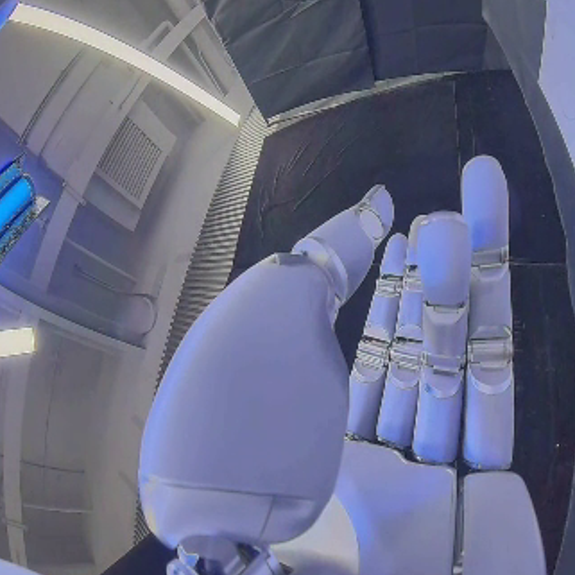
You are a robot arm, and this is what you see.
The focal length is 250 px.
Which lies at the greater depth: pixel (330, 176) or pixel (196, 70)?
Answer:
pixel (196, 70)
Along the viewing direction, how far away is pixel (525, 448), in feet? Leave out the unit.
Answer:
1.3
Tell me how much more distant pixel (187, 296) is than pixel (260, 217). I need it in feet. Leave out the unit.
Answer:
0.7
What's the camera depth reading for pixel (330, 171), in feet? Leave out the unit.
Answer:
3.5
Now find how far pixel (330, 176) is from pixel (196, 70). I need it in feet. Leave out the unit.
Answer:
7.7
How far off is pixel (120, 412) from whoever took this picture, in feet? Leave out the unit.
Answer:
5.1
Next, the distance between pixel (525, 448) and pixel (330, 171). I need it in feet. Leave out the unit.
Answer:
3.7
